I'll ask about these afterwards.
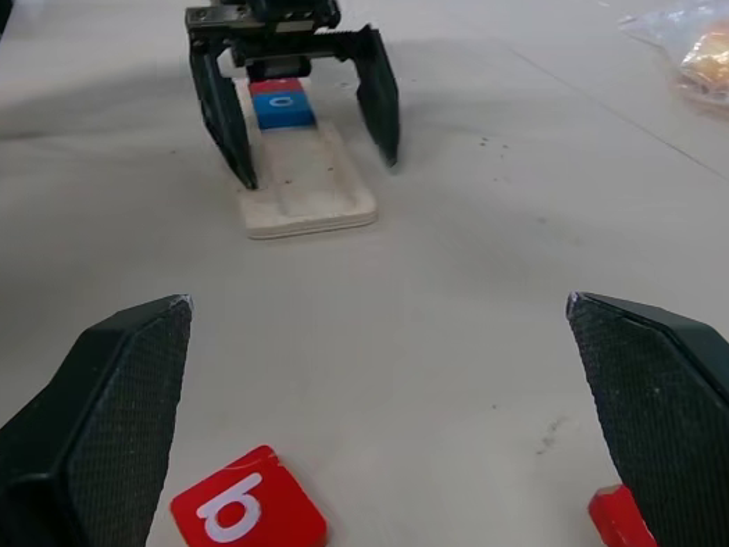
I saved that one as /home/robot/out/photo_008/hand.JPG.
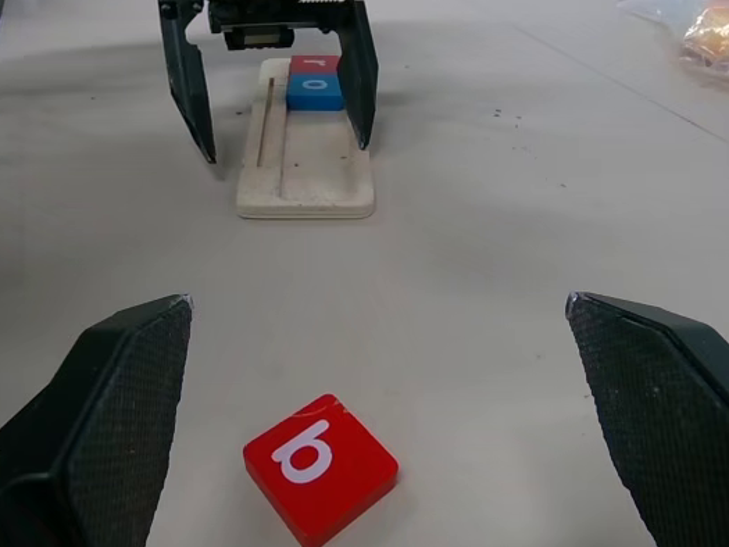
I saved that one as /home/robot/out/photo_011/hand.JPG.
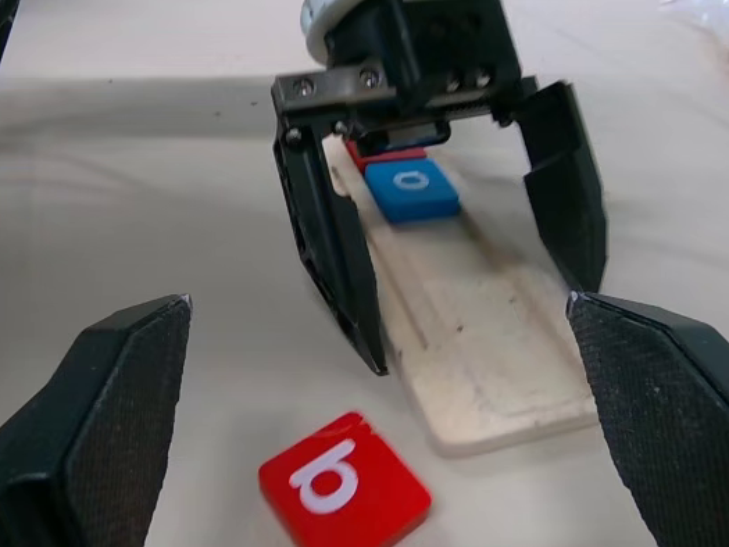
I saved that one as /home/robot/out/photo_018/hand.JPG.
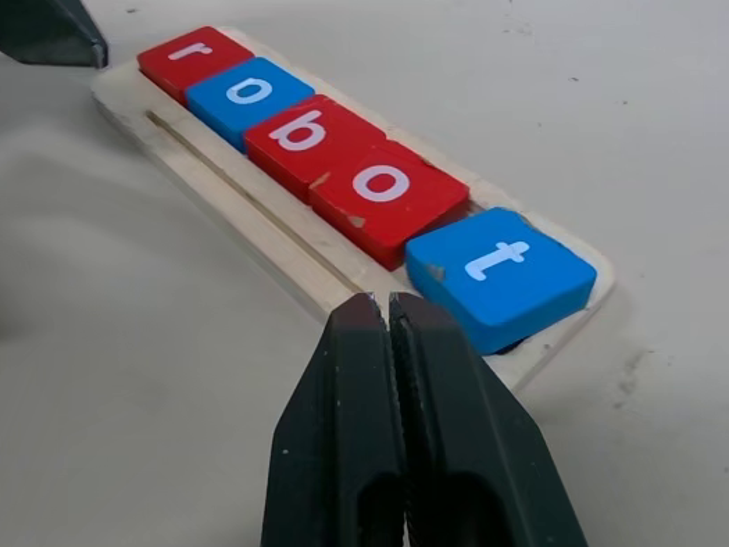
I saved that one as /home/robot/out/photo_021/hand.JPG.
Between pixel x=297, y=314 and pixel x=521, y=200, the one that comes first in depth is pixel x=297, y=314.
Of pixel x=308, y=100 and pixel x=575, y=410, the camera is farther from pixel x=308, y=100.
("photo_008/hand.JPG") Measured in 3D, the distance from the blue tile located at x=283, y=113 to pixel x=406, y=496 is 23.0 cm.
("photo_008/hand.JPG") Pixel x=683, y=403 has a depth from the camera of 7.3 cm.
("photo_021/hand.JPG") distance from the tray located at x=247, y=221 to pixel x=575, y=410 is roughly 9.0 cm
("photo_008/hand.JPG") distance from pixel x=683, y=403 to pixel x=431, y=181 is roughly 20.8 cm
